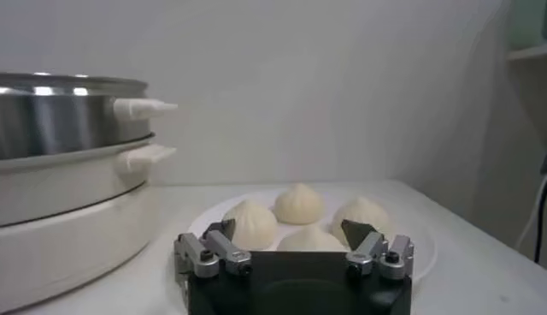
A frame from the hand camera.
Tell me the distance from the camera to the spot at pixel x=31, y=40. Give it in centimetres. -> 56.5 cm
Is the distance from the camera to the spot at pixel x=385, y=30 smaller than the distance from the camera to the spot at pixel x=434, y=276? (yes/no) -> no
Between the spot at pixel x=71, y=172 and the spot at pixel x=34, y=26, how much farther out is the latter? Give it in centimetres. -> 28.9 cm
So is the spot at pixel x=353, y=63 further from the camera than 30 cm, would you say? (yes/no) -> yes
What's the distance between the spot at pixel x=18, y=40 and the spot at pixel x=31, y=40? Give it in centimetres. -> 2.3 cm
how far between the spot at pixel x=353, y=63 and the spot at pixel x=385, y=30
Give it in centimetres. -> 9.3 cm
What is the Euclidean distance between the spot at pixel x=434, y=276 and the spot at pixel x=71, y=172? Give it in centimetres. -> 39.1 cm
